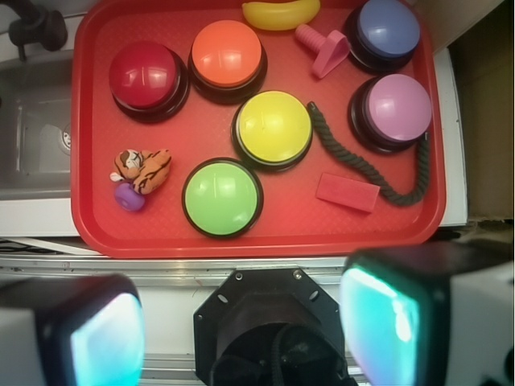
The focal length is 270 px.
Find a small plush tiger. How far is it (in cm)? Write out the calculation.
Pixel: (146, 166)
Edges: (145, 194), (159, 151)
Size in the image = √((159 - 145)² + (194 - 151)²) = 45 px
Real size ≈ 4.6 cm
Distance = focal length · real size / size in the image = 270 · 4.6 / 45 = 27.6 cm
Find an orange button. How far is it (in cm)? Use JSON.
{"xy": [227, 54], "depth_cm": 25.6}
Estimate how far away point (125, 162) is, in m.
0.26
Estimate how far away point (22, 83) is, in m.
0.32
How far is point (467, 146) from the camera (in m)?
0.30
